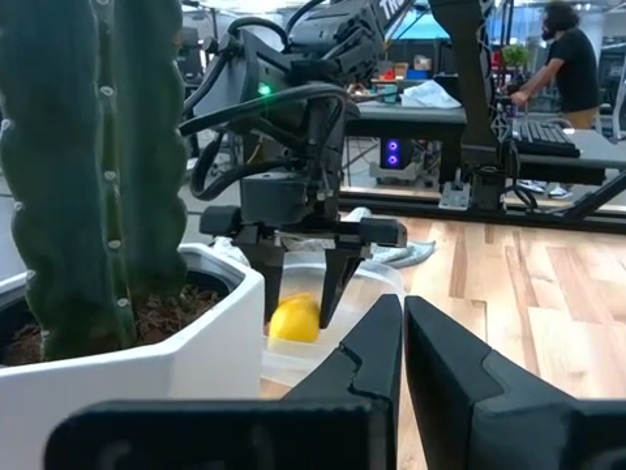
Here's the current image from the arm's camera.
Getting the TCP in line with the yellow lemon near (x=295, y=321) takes 68 millimeters left and 129 millimeters down.
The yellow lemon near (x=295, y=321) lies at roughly 352 millimeters from the camera.
